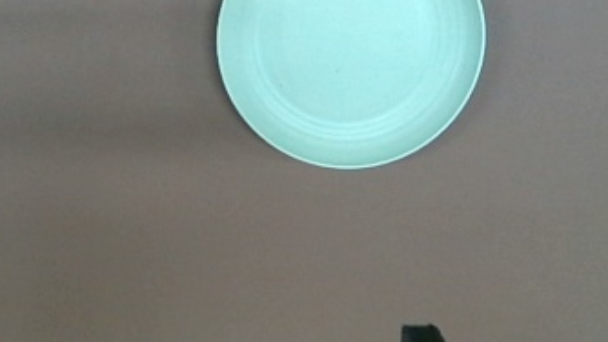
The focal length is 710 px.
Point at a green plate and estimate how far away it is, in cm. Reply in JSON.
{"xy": [352, 35], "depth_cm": 60.8}
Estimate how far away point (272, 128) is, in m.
0.622
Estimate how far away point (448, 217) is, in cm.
64.7
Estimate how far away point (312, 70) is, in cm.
61.6
